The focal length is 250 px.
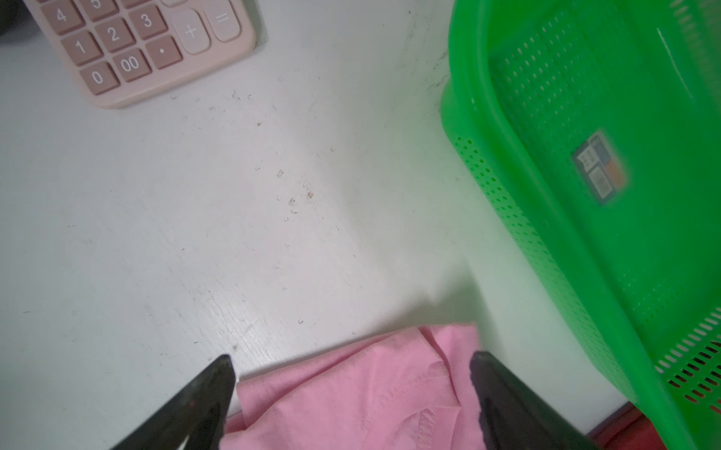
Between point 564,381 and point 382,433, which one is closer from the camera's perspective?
point 382,433

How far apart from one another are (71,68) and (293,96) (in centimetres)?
13.6

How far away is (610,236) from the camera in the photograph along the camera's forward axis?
9.12 inches

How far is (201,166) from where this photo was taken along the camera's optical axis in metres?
0.187

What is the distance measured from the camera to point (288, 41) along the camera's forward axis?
18.6 centimetres

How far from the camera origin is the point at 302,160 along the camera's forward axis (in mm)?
195

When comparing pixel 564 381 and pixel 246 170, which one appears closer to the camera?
pixel 246 170

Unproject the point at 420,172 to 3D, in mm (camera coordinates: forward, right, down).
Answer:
(208, 52, -38)

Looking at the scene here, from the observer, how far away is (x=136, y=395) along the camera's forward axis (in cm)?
19.9

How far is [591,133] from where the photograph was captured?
22.1cm

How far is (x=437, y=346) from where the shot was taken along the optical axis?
8.10 inches

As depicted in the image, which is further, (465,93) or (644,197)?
(644,197)

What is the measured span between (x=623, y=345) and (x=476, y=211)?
116 mm

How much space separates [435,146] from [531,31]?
118mm

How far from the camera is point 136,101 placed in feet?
0.567

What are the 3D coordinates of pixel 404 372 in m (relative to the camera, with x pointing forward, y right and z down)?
(0.205, 0.040, 0.115)

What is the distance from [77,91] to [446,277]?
0.303 m
